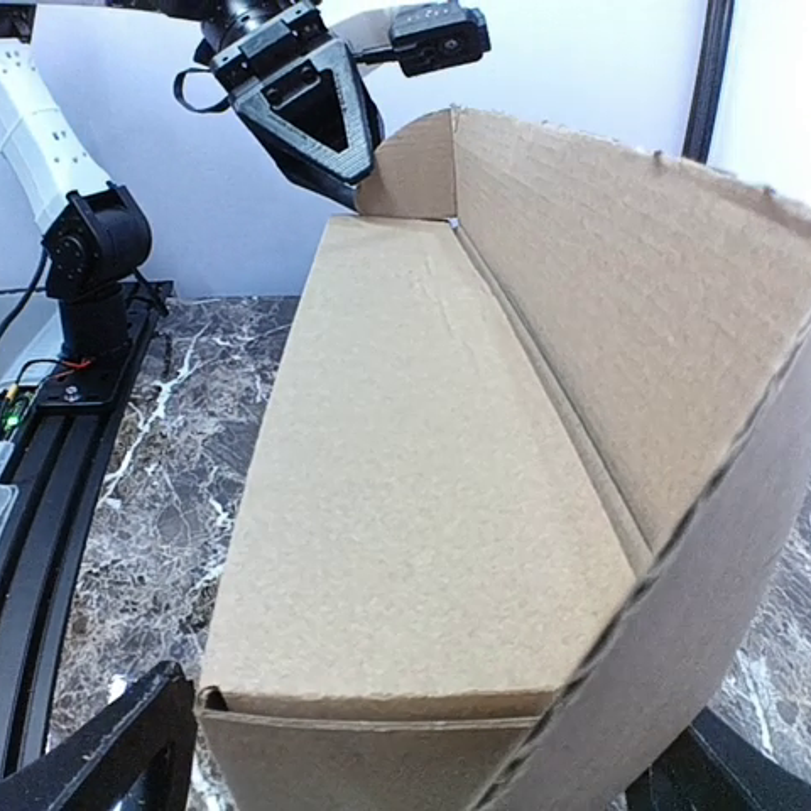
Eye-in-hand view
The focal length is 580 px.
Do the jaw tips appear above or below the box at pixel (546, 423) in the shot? below
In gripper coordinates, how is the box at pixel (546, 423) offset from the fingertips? right by 2.6 cm, then up by 3.8 cm, then forward by 3.5 cm
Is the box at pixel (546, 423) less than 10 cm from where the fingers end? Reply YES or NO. YES
